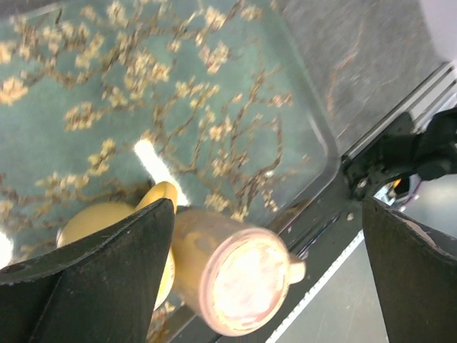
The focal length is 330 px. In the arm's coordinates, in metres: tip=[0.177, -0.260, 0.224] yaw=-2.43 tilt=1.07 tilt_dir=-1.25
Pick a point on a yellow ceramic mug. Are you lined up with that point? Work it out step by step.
Yellow ceramic mug: pixel (104, 214)
Where the gripper would land if lowered straight down: (147, 192)
Gap right in the image ≈ -0.044 m
Gap up in the image ≈ -0.015 m
Image right, in the arm's axes = (cos(yaw), sin(yaw)) = (cos(-2.43), sin(-2.43)) = (-0.757, -0.653)
Image up, in the arm's axes = (-sin(yaw), cos(yaw)) = (0.653, -0.757)
Move = gap right × image right + gap up × image up = -0.044 × (-0.757, -0.653) + (-0.015) × (0.653, -0.757) = (0.024, 0.040) m
New position = tip + move = (0.177, -0.260) + (0.024, 0.040) = (0.201, -0.220) m
Distance to move = √(0.024² + 0.040²) = 0.047 m
Lined up (within 0.02 m)? 0.047 ≥ 0.02, so no
